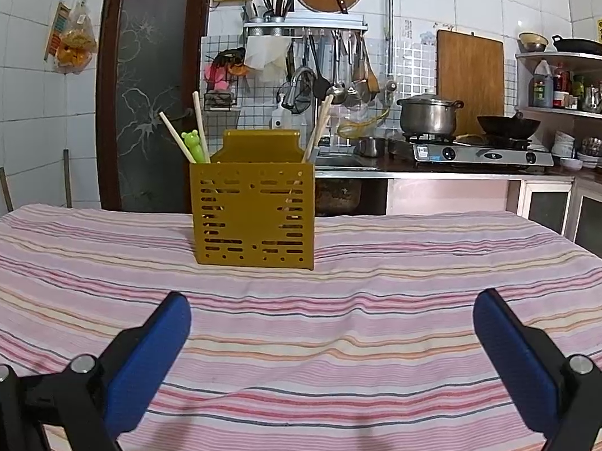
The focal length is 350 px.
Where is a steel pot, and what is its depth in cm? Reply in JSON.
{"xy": [427, 115], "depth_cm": 134.9}
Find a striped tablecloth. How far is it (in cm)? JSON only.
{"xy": [357, 361], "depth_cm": 24.7}
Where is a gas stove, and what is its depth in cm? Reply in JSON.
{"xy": [481, 154], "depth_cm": 130.0}
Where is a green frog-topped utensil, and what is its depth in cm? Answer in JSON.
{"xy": [193, 145], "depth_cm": 39.1}
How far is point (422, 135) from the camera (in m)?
1.380
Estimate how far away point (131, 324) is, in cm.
26.8
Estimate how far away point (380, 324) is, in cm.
29.7
